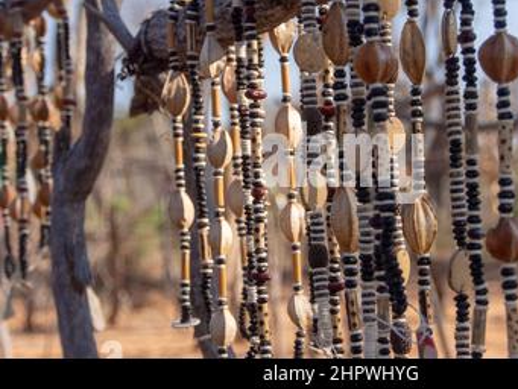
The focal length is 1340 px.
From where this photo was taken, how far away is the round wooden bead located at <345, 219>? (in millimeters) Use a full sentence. The round wooden bead located at <345, 219> lies at roughly 1051 mm from the camera.
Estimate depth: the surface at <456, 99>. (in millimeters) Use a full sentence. In this image, the depth of the surface at <456, 99> is roughly 1089 mm.
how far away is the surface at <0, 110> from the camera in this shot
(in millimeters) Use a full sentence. Along the camera's viewing axis, the surface at <0, 110> is 1736 mm out.
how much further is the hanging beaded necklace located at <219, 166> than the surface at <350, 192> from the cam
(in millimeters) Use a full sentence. The depth offset of the hanging beaded necklace located at <219, 166> relative to the surface at <350, 192> is 224 mm.
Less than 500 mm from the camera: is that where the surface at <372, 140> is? nope
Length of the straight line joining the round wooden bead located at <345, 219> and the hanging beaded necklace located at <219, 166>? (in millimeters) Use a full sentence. Between the round wooden bead located at <345, 219> and the hanging beaded necklace located at <219, 166>, the distance is 268 mm.
